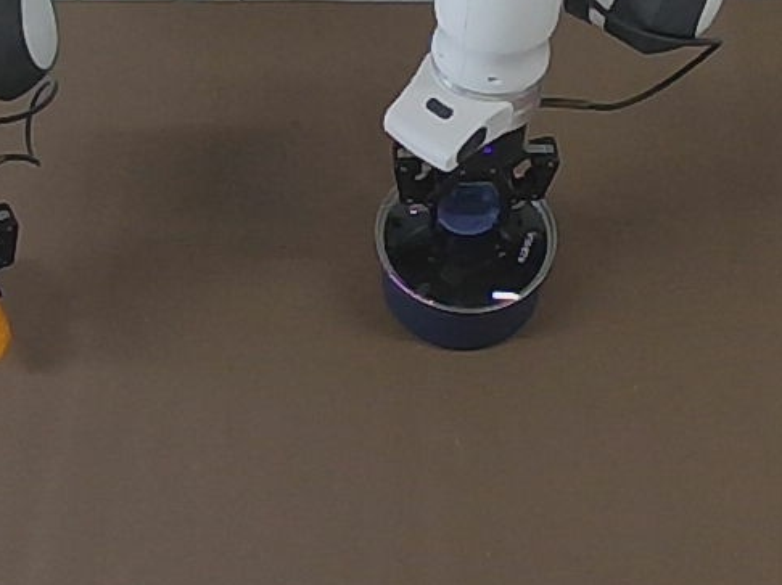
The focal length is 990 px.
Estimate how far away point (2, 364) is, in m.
0.946
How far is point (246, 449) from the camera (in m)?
0.900
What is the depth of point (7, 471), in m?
0.885
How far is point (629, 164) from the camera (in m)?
1.101
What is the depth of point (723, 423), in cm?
92.2
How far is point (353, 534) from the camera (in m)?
0.855
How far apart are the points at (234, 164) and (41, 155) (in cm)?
21.6
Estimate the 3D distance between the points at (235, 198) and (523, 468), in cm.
41.6
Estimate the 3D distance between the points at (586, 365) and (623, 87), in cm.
37.1
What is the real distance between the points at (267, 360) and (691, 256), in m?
0.447
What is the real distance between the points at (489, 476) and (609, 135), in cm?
42.5
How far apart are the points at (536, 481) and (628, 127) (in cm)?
43.6
